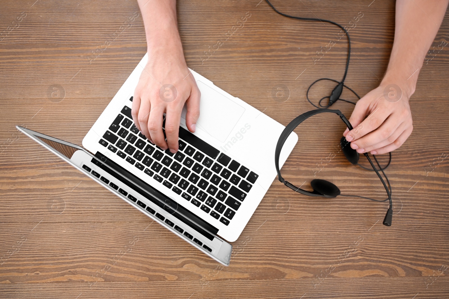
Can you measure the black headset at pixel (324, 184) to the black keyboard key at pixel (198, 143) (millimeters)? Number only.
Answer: 238
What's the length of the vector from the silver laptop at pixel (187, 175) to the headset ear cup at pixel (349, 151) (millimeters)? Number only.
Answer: 297
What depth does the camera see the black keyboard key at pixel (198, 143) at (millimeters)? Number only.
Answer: 534
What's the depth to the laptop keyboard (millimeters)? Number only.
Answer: 528
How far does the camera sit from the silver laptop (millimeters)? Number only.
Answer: 526
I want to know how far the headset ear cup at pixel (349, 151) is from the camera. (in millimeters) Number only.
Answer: 547
